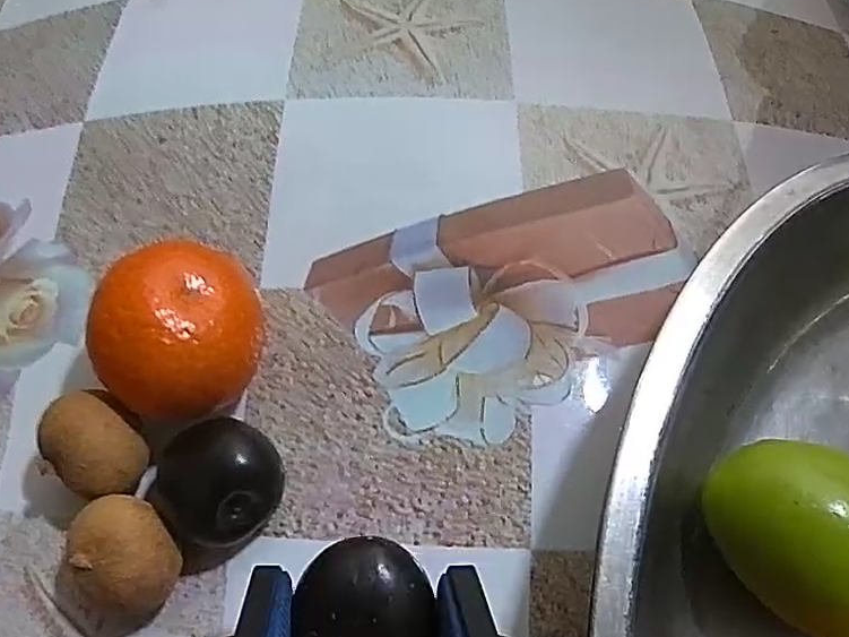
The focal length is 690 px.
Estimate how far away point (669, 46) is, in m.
0.184
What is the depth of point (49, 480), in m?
0.164
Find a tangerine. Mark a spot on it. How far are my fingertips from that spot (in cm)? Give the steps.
Where the fingertips would meet: at (361, 600), depth ≈ 12.9 cm
Tangerine: at (174, 333), depth ≈ 13.7 cm
Forward = object depth - fingertip depth = 13.7 - 12.9 = 0.8 cm
Right of the fingertips ≈ -3.8 cm
Down from the fingertips ≈ -5.2 cm
Straight-line distance = √(forward² + right² + down²) = √(0.8² + (-3.8)² + (-5.2)²) = 6.5 cm
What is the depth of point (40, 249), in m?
0.187
